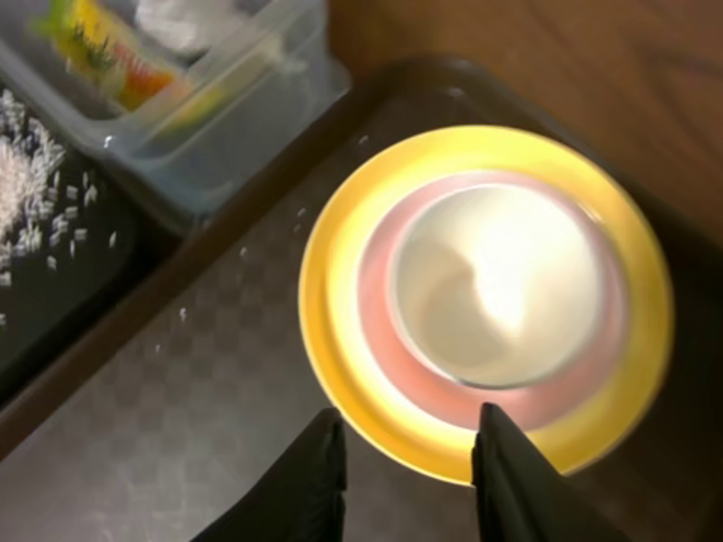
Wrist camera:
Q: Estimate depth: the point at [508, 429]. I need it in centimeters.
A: 8.3 cm
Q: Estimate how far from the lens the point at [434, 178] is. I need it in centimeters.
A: 27.1 cm
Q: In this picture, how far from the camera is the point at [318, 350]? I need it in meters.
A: 0.241 m
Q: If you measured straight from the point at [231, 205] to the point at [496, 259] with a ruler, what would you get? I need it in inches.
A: 6.1 in
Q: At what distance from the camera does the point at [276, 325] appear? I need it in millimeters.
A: 264 mm
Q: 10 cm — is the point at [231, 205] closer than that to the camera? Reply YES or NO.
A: NO
